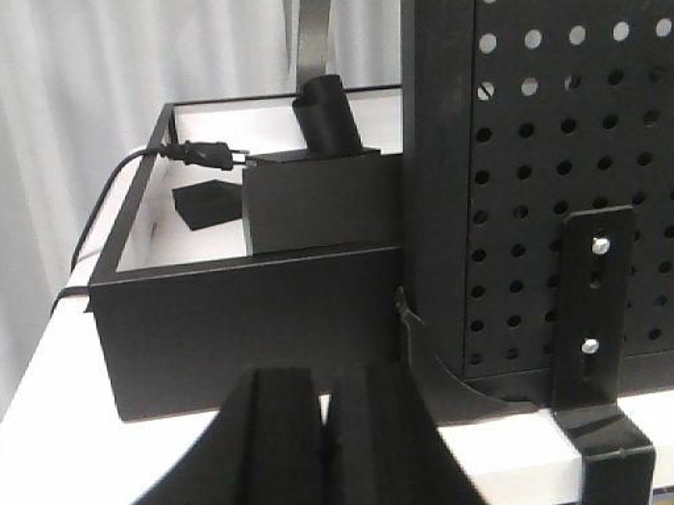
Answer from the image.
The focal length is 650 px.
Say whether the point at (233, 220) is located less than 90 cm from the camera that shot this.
yep

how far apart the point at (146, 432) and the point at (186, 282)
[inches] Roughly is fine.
Best guess: 3 in.

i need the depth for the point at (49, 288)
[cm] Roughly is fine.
Maybe 102 cm.

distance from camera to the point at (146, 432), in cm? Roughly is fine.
29 cm.

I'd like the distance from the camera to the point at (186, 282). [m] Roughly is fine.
Estimated at 0.27 m.

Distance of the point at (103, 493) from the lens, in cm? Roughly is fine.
It's about 26 cm away.

